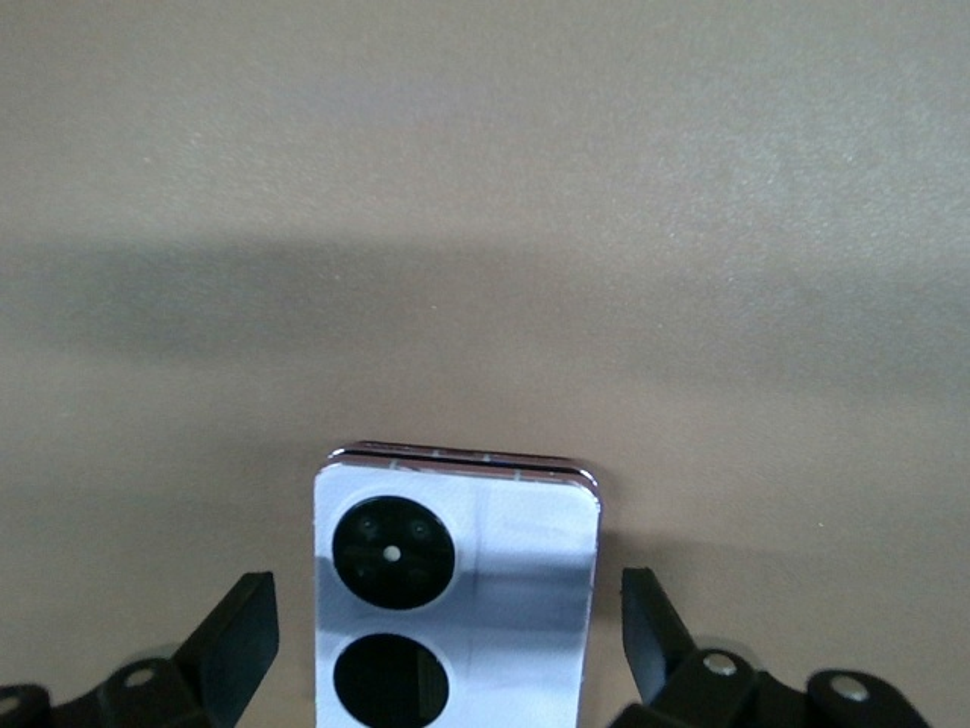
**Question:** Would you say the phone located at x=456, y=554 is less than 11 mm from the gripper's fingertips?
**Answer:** No

